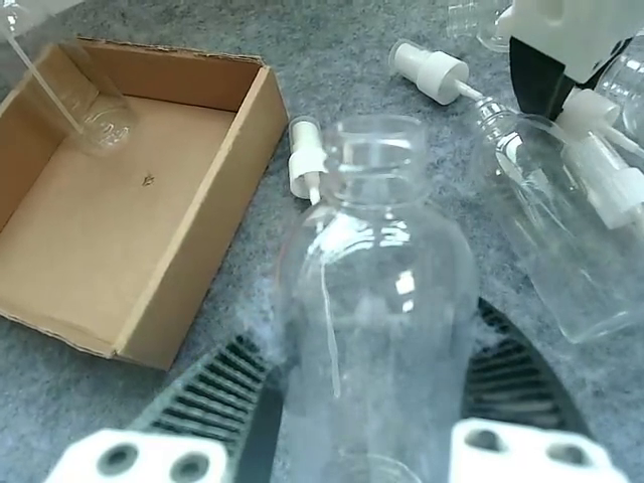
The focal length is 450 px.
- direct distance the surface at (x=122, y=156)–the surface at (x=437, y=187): 7 inches
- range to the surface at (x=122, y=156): 11 inches
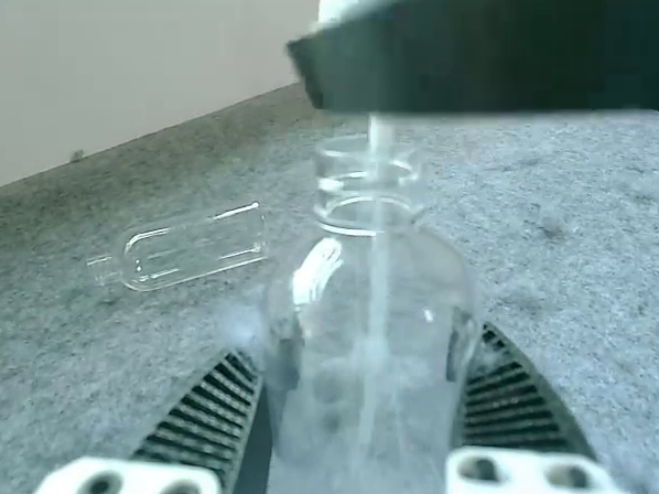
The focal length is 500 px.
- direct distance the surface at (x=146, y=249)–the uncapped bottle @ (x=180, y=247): 1 inch
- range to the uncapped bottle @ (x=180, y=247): 14 inches
